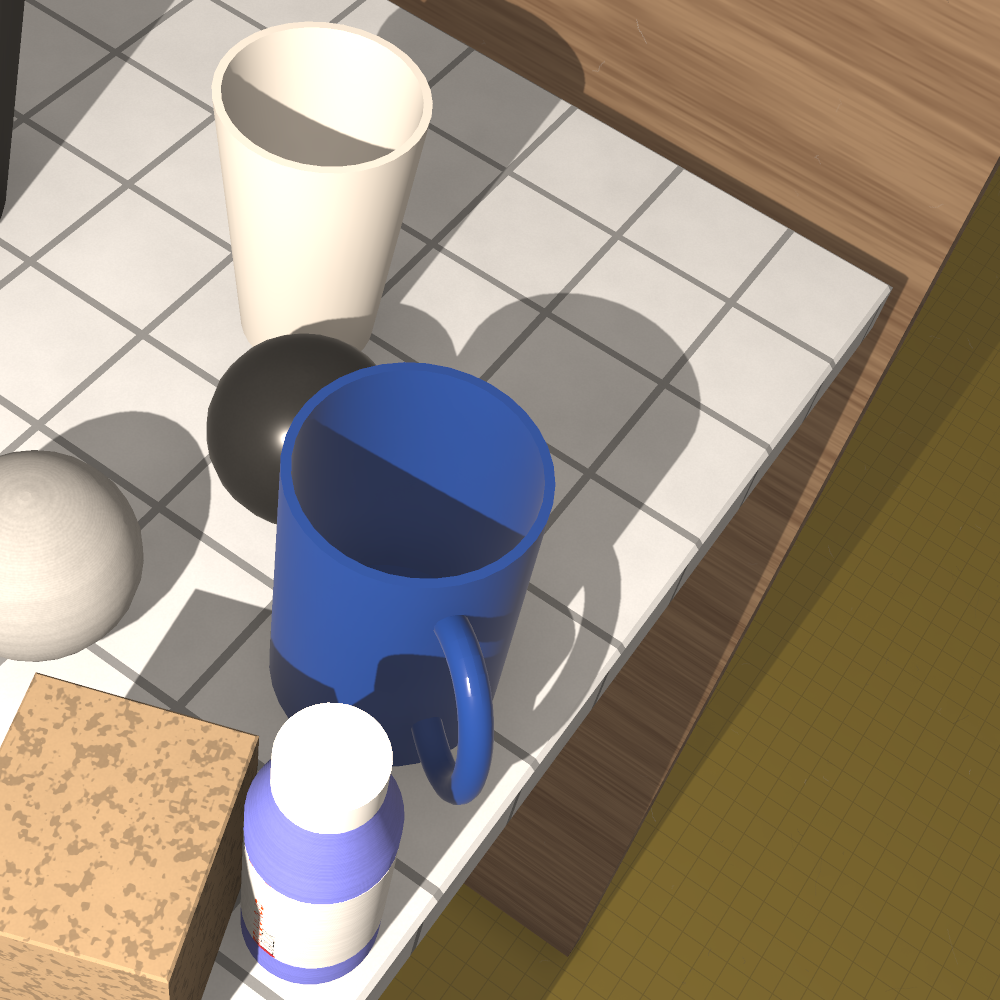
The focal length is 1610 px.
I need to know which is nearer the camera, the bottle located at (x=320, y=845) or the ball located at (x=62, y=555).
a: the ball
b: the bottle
b: the bottle
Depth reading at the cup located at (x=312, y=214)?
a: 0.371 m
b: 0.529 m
b: 0.529 m
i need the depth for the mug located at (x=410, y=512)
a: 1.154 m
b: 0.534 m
b: 0.534 m
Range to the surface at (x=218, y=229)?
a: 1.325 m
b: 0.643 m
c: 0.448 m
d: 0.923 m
b: 0.643 m
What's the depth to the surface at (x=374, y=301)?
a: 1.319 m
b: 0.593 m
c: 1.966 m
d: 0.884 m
b: 0.593 m
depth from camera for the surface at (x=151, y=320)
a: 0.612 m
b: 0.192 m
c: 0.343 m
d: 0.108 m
a: 0.612 m
